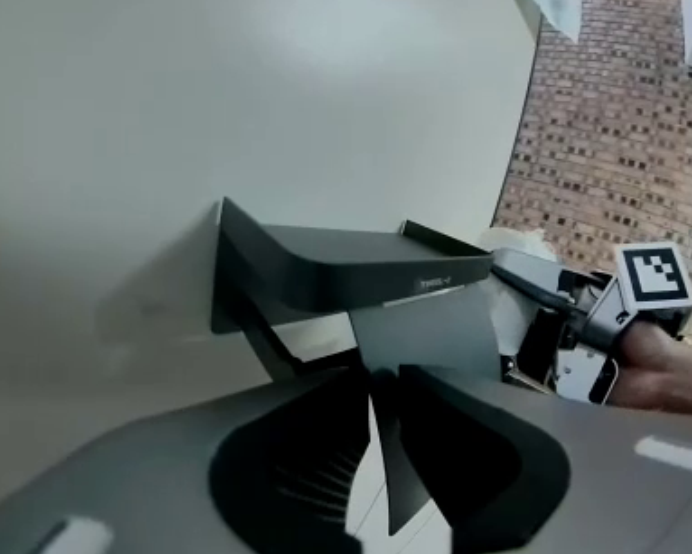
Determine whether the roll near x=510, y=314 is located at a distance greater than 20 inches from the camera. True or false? False.
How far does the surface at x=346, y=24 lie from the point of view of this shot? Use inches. About 5.6 inches.
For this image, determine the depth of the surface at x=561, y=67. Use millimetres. About 1299 millimetres.
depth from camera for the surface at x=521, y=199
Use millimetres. About 1578 millimetres.
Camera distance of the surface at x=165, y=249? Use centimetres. About 14.7 centimetres.
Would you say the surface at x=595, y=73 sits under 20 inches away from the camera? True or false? False.
